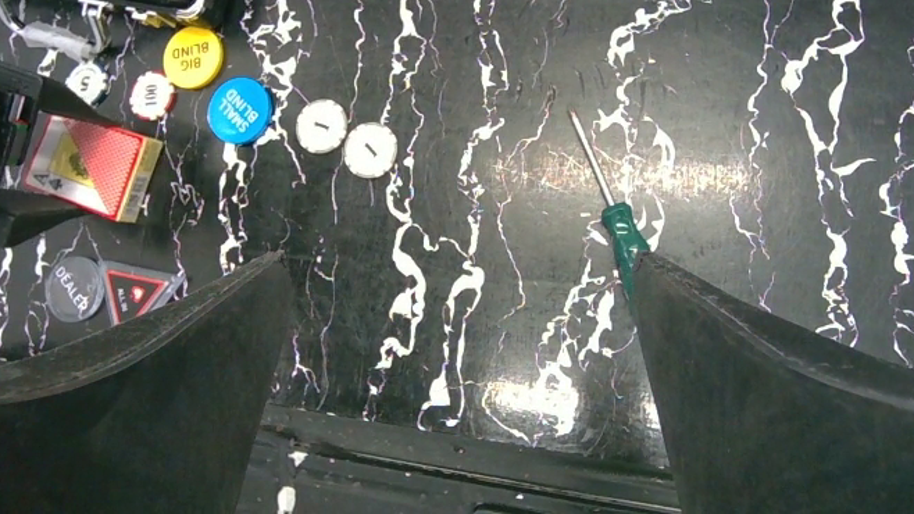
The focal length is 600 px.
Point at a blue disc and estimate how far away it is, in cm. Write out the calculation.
Pixel: (238, 110)
Edge pixels: (240, 77), (240, 145)
Apparent size = 145 - 77 = 68 px
Actual size ≈ 5.1 cm
Distance from the camera = focal length * actual size / apparent size = 600 * 5.1 / 68 = 45.0 cm
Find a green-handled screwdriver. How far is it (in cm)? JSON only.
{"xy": [621, 229], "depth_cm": 36.1}
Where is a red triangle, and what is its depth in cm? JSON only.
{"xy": [132, 292], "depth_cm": 45.1}
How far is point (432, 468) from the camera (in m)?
0.389
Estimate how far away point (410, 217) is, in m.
0.413
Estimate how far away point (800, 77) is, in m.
0.369
